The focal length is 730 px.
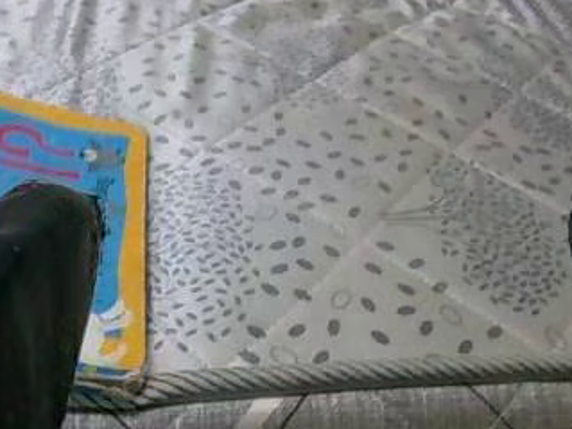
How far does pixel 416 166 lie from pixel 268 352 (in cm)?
15.7

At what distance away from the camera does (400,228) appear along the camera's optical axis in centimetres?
36.5

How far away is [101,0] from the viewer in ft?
1.575

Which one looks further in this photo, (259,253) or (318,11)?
(318,11)

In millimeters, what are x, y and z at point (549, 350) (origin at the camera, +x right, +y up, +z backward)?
(116, -60, -325)

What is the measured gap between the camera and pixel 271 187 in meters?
0.371

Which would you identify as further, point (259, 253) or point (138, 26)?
point (138, 26)

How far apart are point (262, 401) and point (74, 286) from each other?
0.671ft

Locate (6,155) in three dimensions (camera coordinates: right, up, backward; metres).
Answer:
(-0.130, 0.028, -0.338)

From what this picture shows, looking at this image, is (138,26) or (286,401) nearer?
(286,401)

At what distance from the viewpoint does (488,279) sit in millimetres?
350

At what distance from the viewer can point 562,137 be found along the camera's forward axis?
17.80 inches

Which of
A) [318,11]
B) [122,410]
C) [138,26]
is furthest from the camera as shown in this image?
[318,11]

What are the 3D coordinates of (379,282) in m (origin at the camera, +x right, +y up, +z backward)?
(0.043, -0.031, -0.336)

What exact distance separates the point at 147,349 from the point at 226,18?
0.898 ft

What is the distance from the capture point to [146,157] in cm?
37.3

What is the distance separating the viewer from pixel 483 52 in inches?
20.34

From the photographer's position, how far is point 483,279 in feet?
1.148

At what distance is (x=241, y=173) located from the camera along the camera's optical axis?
376mm

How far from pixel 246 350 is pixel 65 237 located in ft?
0.712

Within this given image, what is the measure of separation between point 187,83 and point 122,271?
0.157 metres

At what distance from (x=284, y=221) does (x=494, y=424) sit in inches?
5.08

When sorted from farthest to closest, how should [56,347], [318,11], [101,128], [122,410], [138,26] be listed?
[318,11] > [138,26] > [101,128] > [122,410] > [56,347]
